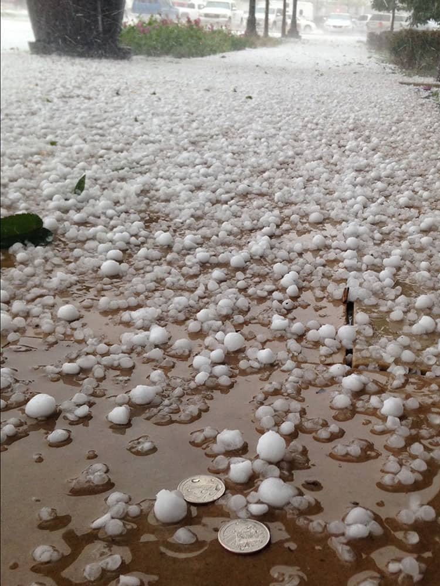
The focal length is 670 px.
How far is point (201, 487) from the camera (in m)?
0.345
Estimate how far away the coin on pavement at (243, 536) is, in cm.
32.3
